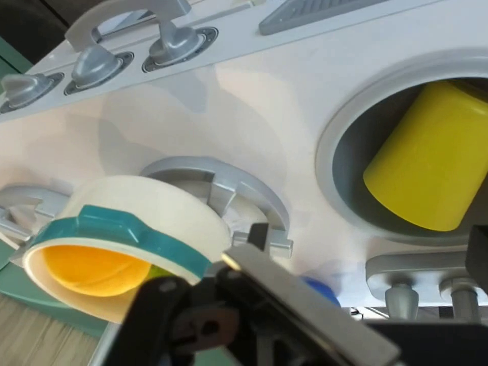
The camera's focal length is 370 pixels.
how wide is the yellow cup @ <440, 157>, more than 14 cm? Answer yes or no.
no
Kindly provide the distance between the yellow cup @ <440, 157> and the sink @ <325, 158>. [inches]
2.8 in
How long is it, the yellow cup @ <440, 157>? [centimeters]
9.4 cm
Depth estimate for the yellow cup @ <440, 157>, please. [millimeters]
228 mm
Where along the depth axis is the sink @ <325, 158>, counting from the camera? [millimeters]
242 mm
